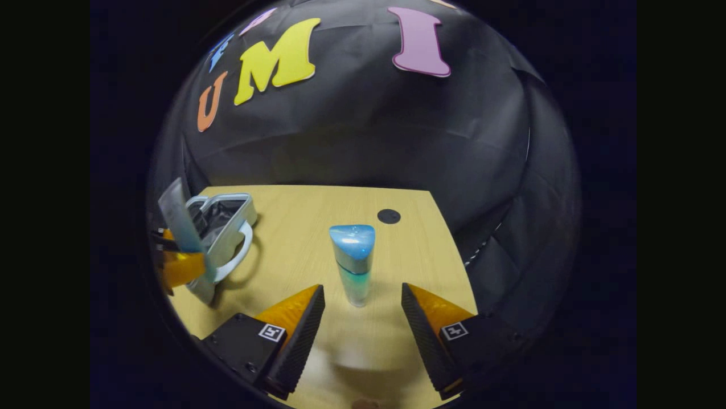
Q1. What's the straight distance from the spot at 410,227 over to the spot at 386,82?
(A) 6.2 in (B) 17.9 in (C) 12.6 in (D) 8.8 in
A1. B

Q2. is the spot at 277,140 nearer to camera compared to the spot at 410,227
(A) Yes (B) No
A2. B

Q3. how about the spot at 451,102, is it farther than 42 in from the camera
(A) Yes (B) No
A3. B

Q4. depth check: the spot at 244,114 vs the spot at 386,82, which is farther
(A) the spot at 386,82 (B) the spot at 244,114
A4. B

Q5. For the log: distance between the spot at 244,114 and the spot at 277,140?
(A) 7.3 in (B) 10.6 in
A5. A

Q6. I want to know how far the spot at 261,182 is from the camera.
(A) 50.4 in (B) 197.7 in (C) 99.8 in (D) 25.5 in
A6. D

